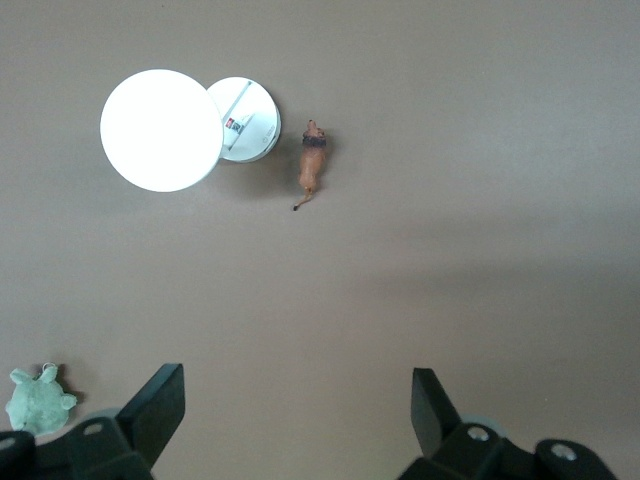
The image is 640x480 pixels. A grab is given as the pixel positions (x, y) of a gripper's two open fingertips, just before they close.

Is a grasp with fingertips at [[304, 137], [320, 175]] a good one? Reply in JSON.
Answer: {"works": false, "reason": "finger_hits_object"}

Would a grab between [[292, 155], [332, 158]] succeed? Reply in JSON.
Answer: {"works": true}

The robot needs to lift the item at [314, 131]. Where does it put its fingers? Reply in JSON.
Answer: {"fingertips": [[293, 158], [330, 165]]}

